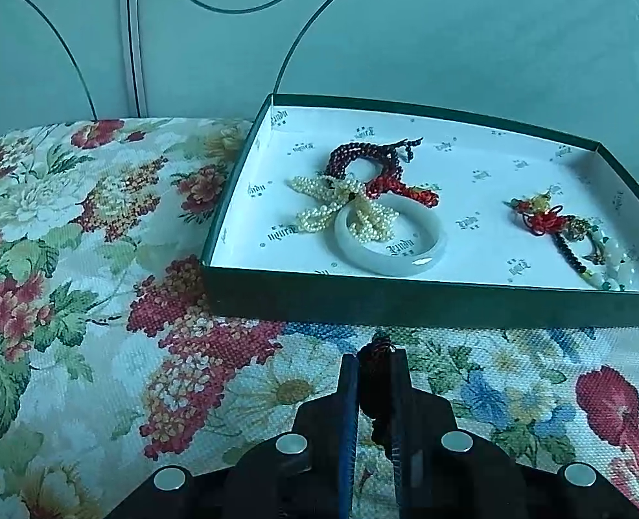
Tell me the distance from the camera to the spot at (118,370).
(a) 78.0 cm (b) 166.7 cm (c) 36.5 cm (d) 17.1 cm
(d)
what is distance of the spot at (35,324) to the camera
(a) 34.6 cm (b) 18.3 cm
(b)
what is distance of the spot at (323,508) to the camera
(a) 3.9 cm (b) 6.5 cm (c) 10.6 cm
(b)
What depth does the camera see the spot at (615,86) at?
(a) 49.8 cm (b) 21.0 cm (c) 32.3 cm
(c)
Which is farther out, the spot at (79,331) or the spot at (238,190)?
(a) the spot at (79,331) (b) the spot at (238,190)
(b)
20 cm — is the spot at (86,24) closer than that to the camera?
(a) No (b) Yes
(a)
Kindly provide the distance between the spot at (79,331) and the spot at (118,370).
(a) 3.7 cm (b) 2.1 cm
(a)
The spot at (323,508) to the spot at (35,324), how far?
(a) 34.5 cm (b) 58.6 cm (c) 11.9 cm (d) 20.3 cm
(d)
